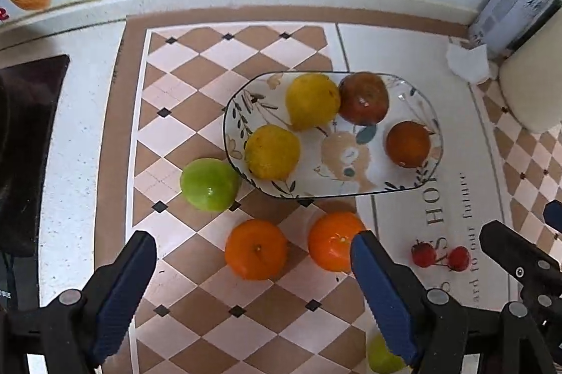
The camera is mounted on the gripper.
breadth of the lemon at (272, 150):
5.5 centimetres
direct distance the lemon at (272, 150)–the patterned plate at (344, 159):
10.4 centimetres
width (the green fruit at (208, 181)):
6.0 centimetres
